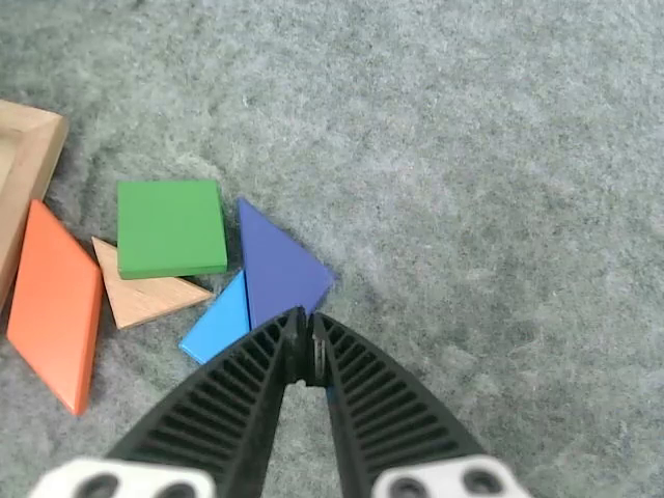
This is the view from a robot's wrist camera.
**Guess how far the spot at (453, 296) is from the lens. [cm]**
~19.0 cm

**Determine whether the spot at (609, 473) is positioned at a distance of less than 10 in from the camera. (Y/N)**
Y

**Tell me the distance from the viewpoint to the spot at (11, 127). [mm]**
~167 mm

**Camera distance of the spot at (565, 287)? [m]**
~0.200 m

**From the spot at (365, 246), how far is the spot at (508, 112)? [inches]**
~3.8 in

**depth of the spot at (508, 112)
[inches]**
~8.6 in

